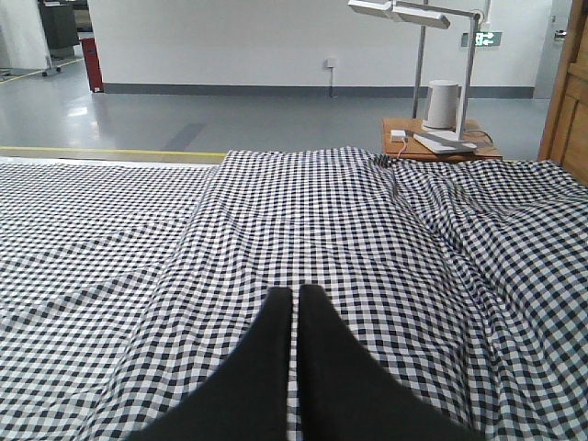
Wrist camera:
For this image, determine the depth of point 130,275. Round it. 94 cm
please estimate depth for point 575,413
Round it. 58 cm
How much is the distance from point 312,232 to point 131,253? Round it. 42 cm
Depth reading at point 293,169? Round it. 126 cm
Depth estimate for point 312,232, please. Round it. 94 cm
